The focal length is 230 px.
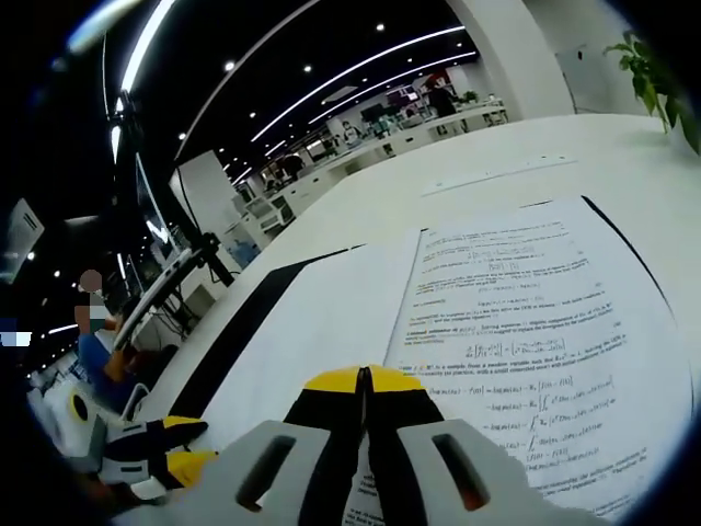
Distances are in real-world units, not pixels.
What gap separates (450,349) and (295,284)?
0.237m

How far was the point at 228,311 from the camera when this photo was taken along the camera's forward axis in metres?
0.366

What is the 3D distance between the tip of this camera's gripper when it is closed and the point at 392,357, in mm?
19

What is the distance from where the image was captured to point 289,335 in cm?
21.3

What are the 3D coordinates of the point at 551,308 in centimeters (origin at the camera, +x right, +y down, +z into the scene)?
(10.8, 2.2, 9.6)

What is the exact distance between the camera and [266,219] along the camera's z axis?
10.093 feet

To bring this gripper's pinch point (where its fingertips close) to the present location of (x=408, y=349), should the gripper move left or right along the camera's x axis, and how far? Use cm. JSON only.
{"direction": "right", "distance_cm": 2.5}

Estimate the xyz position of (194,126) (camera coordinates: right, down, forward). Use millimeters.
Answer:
(-2652, -2293, 2479)

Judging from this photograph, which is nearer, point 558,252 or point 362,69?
point 558,252

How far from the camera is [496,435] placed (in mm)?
66

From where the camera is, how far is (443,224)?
0.758 ft

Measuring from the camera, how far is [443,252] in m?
0.192

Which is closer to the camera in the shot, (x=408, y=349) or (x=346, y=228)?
(x=408, y=349)

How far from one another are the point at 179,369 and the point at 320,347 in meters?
0.319

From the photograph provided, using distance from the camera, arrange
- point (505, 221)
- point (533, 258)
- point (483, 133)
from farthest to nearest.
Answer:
point (483, 133) > point (505, 221) > point (533, 258)

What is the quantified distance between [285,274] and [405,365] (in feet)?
0.937

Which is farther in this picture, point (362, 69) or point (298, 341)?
point (362, 69)

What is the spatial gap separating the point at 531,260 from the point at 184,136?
177.37 inches

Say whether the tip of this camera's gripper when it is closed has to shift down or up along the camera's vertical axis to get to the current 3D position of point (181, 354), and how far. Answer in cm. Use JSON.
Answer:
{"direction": "down", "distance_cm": 10.4}

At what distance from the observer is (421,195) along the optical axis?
1.186 ft

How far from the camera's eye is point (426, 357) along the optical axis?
0.393 feet

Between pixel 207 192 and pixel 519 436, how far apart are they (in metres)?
5.043

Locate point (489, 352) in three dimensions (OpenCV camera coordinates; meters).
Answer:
(0.067, 0.043, 0.101)

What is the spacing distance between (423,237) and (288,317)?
0.549ft

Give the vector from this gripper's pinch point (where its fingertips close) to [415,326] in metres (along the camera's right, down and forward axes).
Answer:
(0.032, -0.025, 0.018)

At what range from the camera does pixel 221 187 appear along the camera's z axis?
3985 millimetres

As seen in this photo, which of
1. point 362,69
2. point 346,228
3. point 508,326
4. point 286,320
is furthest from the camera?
point 362,69
